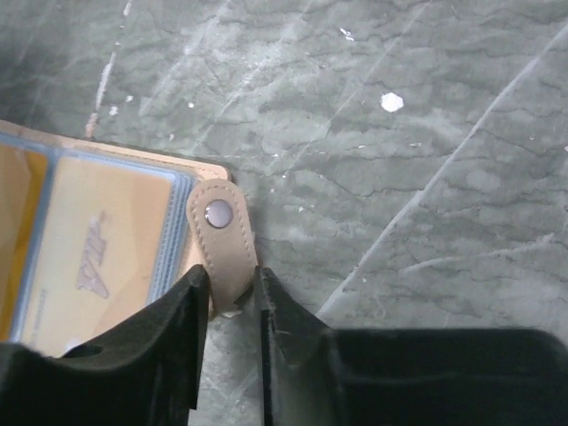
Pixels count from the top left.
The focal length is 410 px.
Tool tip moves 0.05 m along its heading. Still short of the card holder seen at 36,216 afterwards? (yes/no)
No
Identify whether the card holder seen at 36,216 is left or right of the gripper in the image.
The lateral correction needed for the card holder seen at 36,216 is to the left.
